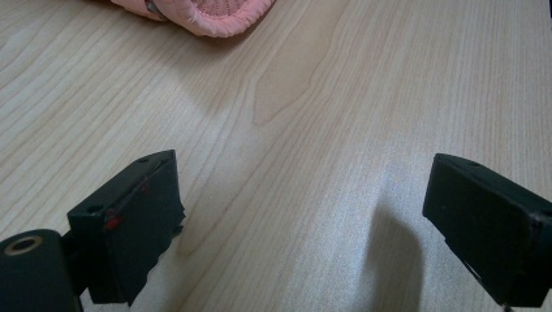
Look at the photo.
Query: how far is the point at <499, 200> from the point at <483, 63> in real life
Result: approx. 122 millimetres
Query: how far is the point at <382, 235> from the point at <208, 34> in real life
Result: approx. 110 millimetres
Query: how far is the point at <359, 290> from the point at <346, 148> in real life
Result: approx. 54 millimetres
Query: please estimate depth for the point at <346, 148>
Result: approx. 119 millimetres
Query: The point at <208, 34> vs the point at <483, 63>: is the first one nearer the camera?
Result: yes
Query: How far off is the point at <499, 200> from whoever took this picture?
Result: approx. 64 millimetres
